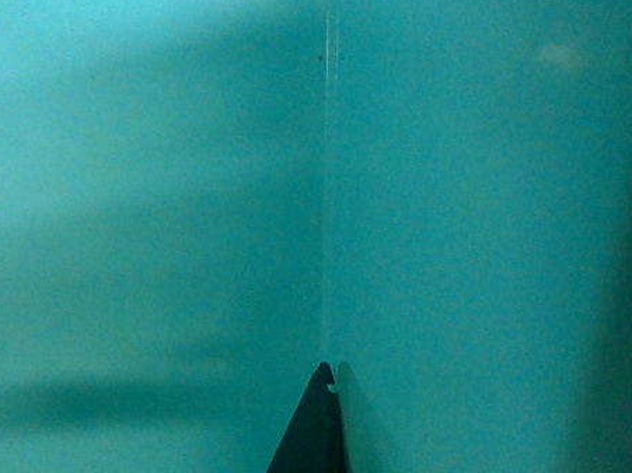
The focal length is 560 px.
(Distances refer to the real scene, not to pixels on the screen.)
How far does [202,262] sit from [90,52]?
0.046 metres

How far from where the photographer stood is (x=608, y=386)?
0.049 metres

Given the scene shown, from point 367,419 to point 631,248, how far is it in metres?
0.041

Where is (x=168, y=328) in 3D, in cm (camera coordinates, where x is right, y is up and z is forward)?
(-3.4, -2.1, 12.9)

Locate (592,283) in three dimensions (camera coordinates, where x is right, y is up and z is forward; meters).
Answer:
(0.022, -0.004, 0.045)

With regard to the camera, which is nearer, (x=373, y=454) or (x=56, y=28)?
(x=373, y=454)

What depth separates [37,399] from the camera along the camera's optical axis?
0.134 metres

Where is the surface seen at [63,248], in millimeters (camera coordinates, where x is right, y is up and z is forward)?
(-54, -3, 118)

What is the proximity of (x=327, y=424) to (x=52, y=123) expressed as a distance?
7.9 cm

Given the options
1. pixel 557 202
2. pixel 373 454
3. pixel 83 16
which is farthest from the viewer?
pixel 83 16

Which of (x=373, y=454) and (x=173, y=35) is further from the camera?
(x=173, y=35)

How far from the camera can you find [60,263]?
0.119m

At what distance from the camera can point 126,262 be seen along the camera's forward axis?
0.386 ft

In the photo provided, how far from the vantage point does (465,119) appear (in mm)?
54

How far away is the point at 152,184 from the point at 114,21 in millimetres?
31

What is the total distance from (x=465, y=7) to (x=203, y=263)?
79 mm

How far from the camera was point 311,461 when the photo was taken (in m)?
0.072

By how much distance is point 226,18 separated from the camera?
103 mm

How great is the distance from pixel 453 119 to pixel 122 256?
0.273 ft

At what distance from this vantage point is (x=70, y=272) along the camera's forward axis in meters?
0.119

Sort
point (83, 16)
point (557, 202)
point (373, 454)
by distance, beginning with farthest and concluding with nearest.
point (83, 16)
point (373, 454)
point (557, 202)

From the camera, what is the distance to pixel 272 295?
118 mm

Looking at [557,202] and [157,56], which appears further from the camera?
[157,56]
